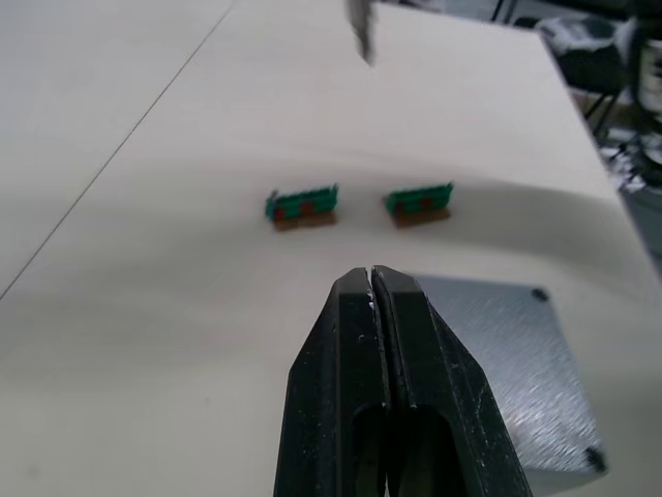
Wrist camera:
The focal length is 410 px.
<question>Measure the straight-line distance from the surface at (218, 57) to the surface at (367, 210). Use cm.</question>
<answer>Roughly 23.2 centimetres.</answer>
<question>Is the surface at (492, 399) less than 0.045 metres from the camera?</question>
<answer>Nope.</answer>
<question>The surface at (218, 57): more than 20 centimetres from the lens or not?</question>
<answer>Yep.</answer>
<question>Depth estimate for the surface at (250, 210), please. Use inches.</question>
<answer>Roughly 9.9 inches.</answer>
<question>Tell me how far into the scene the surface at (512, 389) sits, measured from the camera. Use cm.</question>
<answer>Roughly 13.7 centimetres.</answer>
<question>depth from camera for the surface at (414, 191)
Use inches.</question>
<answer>Roughly 10.0 inches.</answer>
